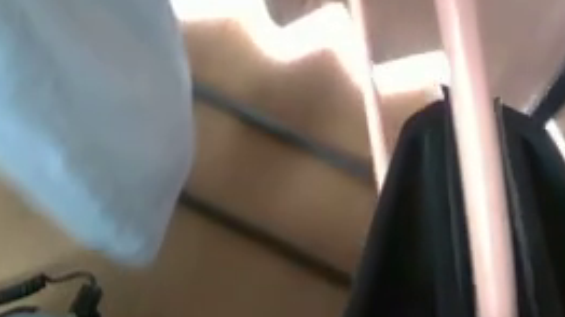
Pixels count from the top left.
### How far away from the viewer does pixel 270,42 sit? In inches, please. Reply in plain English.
Estimated at 43 inches.

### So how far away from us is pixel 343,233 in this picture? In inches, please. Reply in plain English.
Roughly 41 inches.

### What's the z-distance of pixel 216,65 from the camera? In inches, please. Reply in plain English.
Pixel 216,65 sits about 43 inches away.

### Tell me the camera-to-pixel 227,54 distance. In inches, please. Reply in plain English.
Approximately 43 inches.

